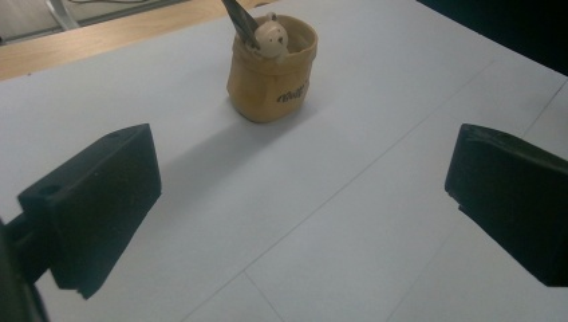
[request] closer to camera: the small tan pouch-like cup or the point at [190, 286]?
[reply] It looks like the point at [190, 286] is nearer.
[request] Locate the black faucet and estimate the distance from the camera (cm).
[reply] There isn't a black faucet in this view.
